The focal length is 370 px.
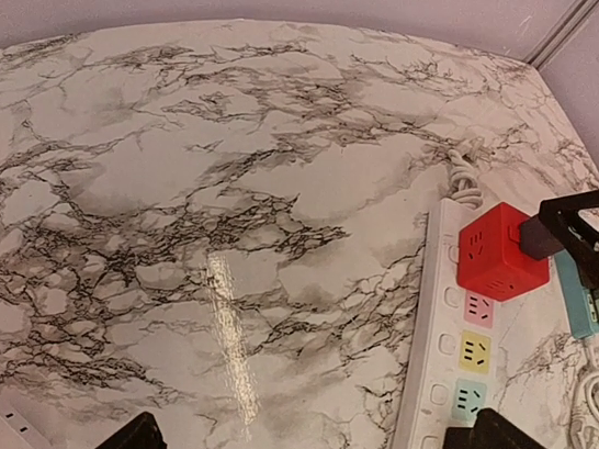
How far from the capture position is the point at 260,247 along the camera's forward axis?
11.99 inches

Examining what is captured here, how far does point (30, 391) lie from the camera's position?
0.207 m

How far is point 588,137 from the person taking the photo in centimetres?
55.7

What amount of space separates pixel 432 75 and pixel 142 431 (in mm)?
540

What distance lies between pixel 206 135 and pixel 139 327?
0.187 meters

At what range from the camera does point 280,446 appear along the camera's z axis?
0.779ft

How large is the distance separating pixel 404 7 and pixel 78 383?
0.617 metres

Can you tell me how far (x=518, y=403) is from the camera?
0.294 m

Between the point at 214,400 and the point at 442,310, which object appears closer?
the point at 214,400

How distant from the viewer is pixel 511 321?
1.096 ft

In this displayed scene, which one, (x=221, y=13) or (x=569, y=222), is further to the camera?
(x=221, y=13)

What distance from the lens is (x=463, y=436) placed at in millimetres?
226

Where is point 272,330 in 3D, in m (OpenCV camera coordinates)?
(-0.021, 0.081, 0.276)

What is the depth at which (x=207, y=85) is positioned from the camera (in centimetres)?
37.1

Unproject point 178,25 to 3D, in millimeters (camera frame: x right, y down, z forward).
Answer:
(-154, -251, 407)

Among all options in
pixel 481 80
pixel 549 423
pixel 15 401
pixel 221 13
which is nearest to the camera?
pixel 15 401

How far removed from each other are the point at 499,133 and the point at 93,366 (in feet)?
1.810

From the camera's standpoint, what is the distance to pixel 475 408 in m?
0.252

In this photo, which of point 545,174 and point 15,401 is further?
point 545,174

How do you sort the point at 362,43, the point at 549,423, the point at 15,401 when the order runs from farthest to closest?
the point at 362,43 > the point at 549,423 > the point at 15,401

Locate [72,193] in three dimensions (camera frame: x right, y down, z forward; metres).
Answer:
(-0.199, -0.029, 0.284)

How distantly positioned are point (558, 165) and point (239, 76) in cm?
49.4

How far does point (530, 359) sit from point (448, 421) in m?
0.150
